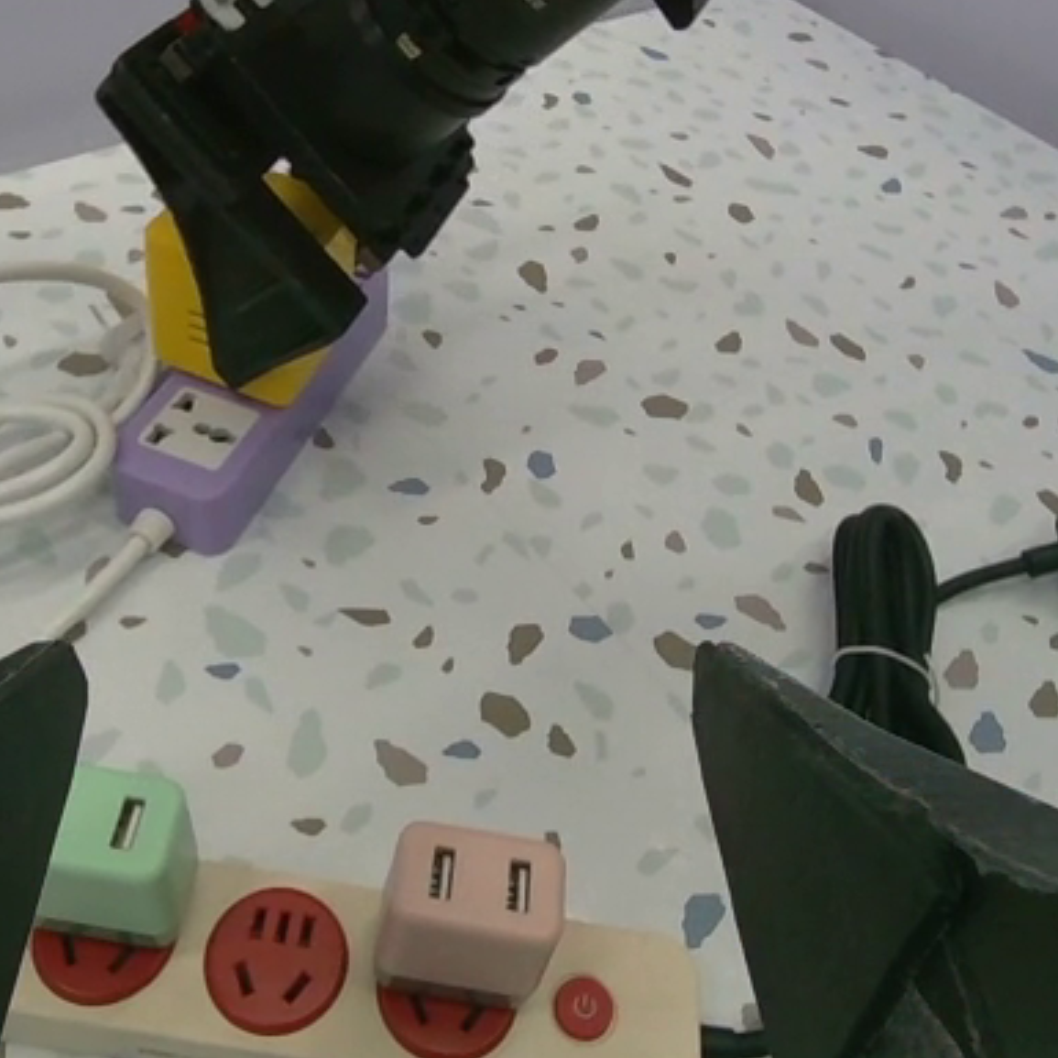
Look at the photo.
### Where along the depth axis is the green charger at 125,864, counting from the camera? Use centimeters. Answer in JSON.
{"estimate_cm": 23.6}

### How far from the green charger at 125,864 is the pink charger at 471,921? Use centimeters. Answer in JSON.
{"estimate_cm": 7.8}

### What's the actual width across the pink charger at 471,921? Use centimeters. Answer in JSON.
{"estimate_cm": 4.0}

